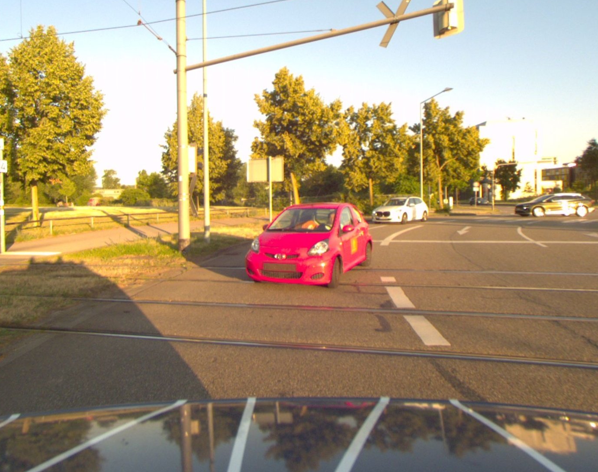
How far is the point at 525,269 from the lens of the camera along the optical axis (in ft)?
30.4

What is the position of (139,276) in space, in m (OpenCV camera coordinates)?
(-3.55, 0.90, 8.41)

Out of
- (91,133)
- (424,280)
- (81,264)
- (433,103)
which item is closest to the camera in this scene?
(424,280)

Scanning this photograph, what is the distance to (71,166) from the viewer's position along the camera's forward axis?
18029 mm

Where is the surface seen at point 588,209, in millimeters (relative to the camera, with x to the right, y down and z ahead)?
(19494, -1941, 29527)

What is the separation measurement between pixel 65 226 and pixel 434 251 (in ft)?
59.4

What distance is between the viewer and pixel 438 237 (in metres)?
16.3

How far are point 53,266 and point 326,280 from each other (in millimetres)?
7439

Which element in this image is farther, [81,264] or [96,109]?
[96,109]

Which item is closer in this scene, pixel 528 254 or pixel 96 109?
pixel 528 254

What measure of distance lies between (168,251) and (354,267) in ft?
21.1

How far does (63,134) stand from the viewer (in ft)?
54.0

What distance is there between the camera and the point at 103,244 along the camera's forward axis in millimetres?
13954

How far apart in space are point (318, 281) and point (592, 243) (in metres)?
11.2

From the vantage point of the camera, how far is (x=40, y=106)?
59.2 ft

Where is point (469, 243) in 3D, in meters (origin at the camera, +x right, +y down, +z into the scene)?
(5.54, 0.19, 13.98)

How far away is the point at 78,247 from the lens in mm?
13438

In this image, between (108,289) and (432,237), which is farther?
(432,237)

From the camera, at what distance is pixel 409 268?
30.7 feet

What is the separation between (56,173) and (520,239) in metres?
20.4

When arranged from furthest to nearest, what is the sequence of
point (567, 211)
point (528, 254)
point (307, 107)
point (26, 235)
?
point (567, 211)
point (307, 107)
point (26, 235)
point (528, 254)

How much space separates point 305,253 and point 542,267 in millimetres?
5763

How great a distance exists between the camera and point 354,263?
314 inches
